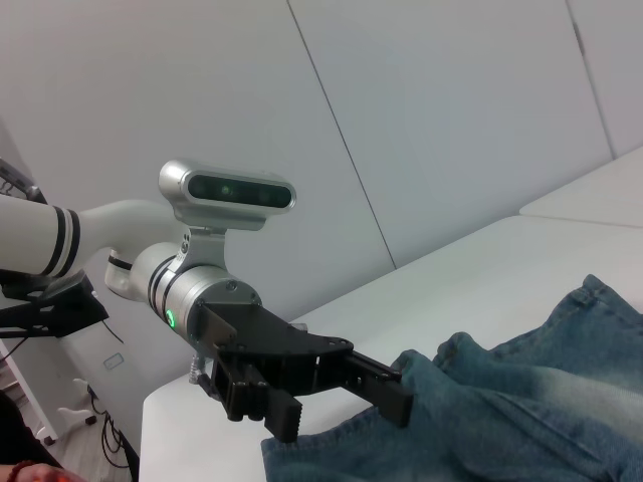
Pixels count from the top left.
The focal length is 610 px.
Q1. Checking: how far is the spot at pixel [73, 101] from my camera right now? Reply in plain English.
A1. The spot at pixel [73, 101] is at a depth of 78.5 cm.

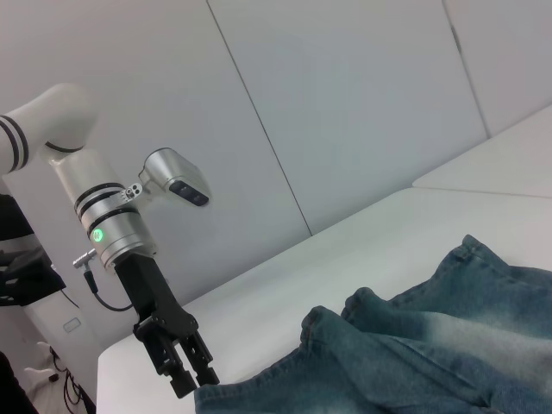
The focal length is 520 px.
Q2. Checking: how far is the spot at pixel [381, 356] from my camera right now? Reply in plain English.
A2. The spot at pixel [381, 356] is at a depth of 43.1 cm.

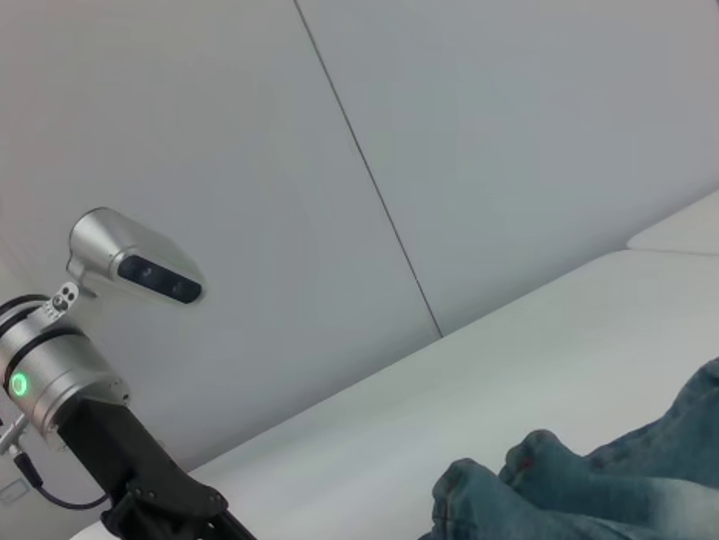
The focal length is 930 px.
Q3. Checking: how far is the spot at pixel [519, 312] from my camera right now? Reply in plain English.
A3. The spot at pixel [519, 312] is at a depth of 87.9 cm.

